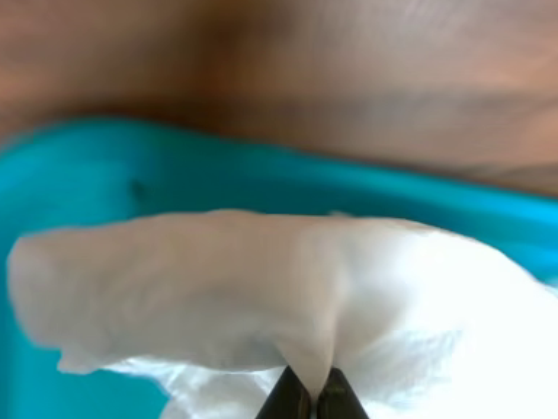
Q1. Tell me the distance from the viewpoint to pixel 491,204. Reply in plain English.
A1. It's roughly 121 millimetres from the lens.

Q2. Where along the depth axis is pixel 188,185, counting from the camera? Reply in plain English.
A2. Close to 121 millimetres.

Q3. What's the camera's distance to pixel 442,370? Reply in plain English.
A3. Close to 122 millimetres.

